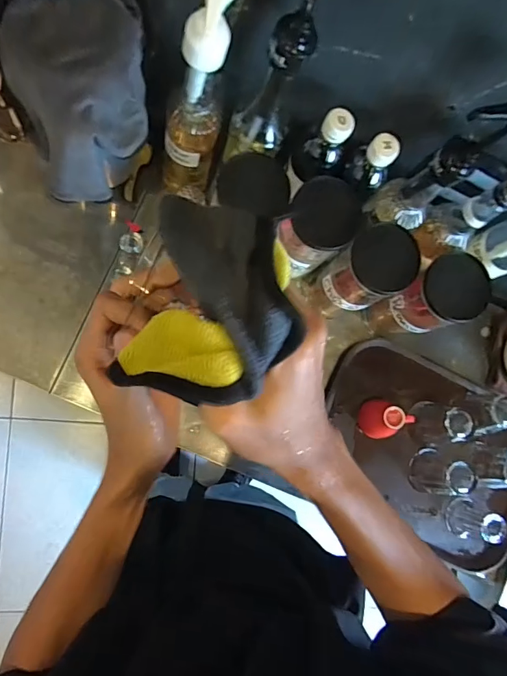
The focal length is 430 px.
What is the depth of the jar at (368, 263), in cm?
62.4
